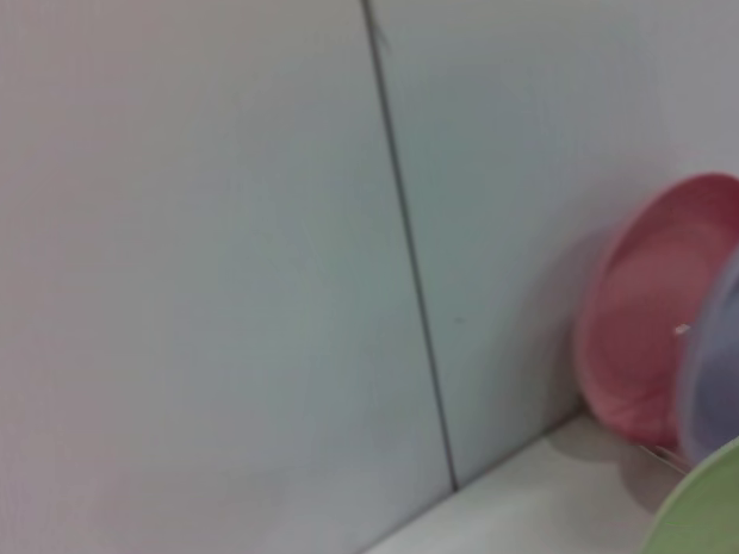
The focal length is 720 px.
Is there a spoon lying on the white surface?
No, there is no spoon in view.
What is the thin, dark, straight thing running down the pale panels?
It is a seam or gap between two panels.
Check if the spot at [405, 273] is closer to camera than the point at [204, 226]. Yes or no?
No.
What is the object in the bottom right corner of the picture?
A green plate or shallow dish
